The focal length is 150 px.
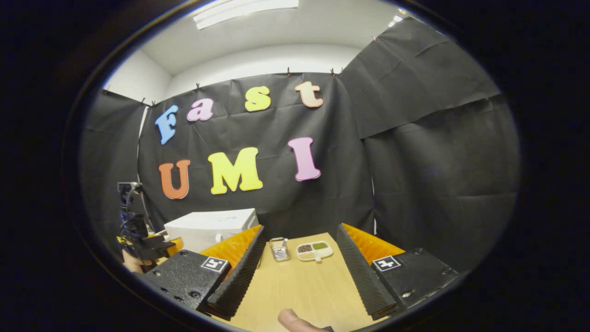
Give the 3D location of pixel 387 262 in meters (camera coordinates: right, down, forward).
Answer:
(0.056, 0.065, 0.062)

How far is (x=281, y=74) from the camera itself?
40.54 inches

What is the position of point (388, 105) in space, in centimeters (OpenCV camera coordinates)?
(54.1, -42.5, 67.7)

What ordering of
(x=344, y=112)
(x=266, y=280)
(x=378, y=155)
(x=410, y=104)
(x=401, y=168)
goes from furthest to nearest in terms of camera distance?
(x=344, y=112), (x=378, y=155), (x=401, y=168), (x=410, y=104), (x=266, y=280)

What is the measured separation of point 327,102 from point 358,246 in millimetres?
1146

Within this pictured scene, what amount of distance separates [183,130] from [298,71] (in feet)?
3.693

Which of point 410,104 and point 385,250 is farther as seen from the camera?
point 410,104

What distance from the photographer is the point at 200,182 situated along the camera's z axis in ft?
2.839

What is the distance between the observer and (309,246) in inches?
25.69

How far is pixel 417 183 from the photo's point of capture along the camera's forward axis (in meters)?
0.587

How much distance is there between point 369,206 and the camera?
37.55 inches

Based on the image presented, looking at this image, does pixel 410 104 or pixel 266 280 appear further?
pixel 410 104

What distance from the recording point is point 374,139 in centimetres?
88.2

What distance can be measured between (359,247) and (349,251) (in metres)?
0.011

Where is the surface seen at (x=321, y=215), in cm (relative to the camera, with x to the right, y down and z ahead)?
(17.3, 34.9, 94.4)

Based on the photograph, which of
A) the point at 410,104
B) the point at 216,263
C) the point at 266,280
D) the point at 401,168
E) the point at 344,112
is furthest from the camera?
the point at 344,112

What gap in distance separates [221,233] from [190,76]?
1783 mm

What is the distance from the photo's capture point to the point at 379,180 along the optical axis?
0.893 metres

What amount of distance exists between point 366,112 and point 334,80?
0.503m

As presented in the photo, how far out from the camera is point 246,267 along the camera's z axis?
0.079 m

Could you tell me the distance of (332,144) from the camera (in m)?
1.008

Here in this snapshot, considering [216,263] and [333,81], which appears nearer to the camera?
[216,263]

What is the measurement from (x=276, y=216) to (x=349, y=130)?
2.796 feet
